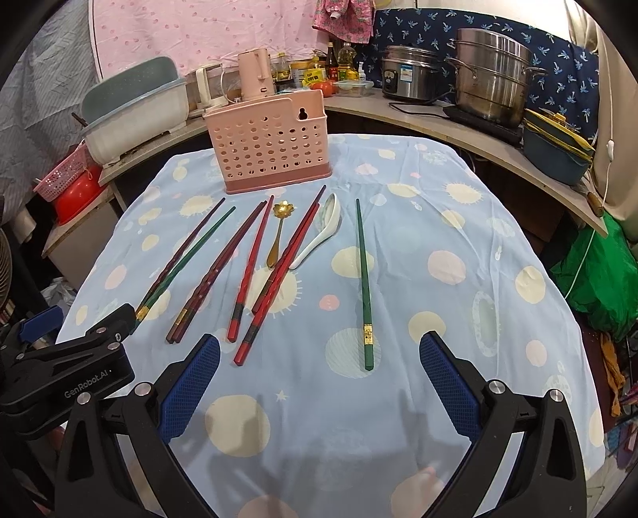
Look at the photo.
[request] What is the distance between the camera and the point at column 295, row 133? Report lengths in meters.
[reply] 0.332
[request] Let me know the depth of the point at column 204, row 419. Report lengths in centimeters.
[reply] 15.5
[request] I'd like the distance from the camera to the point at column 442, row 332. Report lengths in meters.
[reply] 0.197
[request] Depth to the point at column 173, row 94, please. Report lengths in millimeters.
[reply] 543
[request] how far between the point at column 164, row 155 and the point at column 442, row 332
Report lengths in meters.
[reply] 0.845
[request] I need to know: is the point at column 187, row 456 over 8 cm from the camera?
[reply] yep
